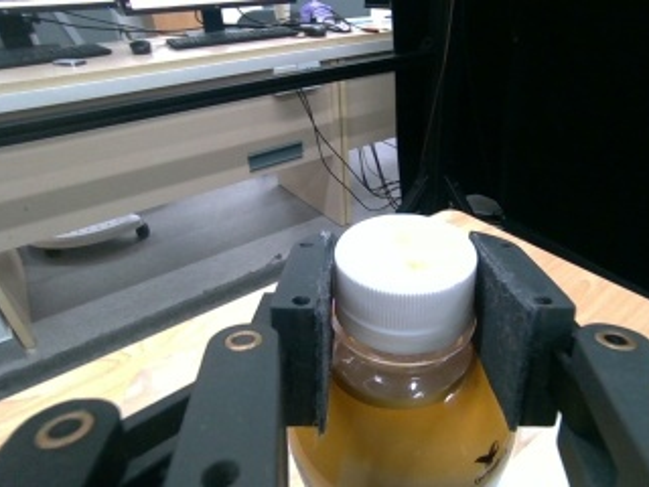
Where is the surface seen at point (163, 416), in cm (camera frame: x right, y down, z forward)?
(-2.4, 2.6, 6.8)

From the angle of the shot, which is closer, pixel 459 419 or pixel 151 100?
pixel 459 419

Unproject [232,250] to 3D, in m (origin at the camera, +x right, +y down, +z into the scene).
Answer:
(-0.357, 0.028, 1.757)

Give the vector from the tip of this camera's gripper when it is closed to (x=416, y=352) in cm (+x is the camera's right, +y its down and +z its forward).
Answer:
(-0.1, 1.2, -3.2)

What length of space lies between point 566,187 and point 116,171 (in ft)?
4.52

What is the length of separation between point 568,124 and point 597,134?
0.09m

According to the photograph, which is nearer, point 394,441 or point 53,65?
point 394,441

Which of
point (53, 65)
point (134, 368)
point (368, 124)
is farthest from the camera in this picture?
point (368, 124)

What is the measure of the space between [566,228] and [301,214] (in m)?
1.07

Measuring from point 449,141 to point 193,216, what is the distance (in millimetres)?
1173

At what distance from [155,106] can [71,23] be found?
93.9cm

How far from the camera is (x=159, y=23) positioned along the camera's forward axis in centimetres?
173.9

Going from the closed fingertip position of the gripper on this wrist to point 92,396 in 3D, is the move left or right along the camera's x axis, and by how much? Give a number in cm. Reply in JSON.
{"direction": "left", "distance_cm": 23.7}

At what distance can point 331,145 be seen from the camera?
5.474 feet

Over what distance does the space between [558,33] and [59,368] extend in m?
1.72

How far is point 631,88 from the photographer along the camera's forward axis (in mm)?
1094

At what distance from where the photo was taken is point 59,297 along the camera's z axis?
1589 millimetres

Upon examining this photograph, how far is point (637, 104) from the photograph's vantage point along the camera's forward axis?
109.3 cm

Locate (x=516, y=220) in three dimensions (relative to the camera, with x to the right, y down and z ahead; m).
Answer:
(0.708, -0.086, 1.576)

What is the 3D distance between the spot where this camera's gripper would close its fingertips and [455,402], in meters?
0.04

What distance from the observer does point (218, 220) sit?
6.497 ft

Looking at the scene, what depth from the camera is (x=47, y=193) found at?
125.0 cm

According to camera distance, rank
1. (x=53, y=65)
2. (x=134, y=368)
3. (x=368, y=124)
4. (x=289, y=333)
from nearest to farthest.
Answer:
1. (x=289, y=333)
2. (x=134, y=368)
3. (x=53, y=65)
4. (x=368, y=124)

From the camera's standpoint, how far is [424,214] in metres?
1.61

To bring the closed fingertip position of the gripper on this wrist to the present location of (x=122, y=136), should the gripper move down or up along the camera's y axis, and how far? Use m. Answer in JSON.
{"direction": "up", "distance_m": 0.310}

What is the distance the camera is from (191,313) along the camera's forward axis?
1.45 metres

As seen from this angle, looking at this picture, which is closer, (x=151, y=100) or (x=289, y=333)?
(x=289, y=333)
